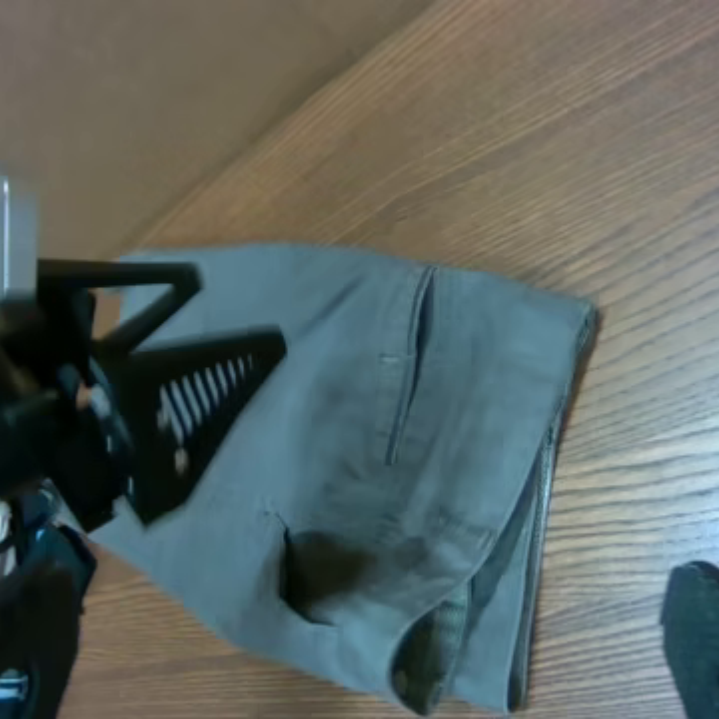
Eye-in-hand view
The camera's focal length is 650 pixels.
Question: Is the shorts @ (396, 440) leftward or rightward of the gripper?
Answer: right

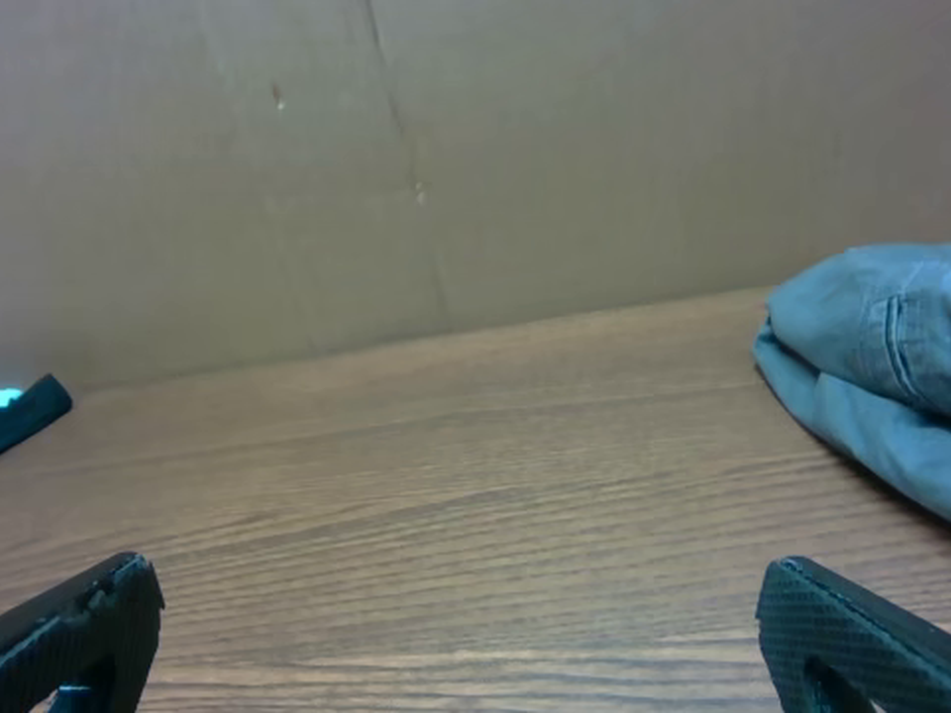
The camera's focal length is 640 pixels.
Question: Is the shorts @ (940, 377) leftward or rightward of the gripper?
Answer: right

